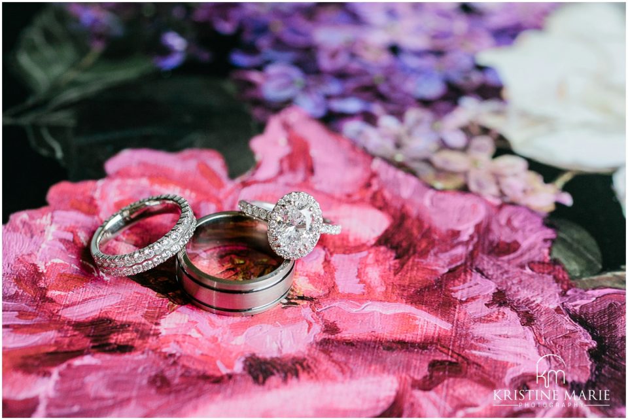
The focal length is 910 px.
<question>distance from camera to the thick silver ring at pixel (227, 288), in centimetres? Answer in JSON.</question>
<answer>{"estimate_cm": 16.2}</answer>
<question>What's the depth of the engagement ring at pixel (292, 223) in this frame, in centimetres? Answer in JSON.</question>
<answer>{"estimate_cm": 17.1}</answer>
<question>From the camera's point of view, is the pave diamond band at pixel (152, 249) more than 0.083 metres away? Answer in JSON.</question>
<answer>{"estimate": true}</answer>
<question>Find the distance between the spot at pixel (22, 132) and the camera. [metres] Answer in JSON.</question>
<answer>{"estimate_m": 0.203}</answer>
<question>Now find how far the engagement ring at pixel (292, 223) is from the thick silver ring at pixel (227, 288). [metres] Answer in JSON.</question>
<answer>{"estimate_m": 0.018}</answer>
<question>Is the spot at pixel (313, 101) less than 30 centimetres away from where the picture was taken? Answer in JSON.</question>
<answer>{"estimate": true}</answer>
